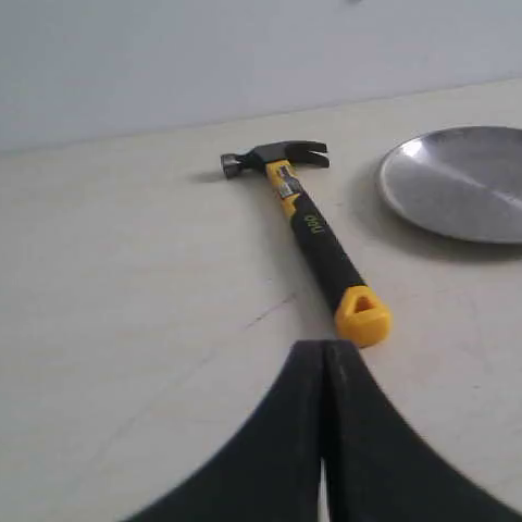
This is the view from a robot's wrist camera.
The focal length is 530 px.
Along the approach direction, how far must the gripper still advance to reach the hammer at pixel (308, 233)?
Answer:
about 292 millimetres
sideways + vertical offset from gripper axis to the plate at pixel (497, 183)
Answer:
right by 160 millimetres / down by 56 millimetres
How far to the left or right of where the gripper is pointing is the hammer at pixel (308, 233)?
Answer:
left by 13 millimetres
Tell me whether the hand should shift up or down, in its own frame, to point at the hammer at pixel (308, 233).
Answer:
down
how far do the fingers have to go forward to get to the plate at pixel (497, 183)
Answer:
about 381 millimetres
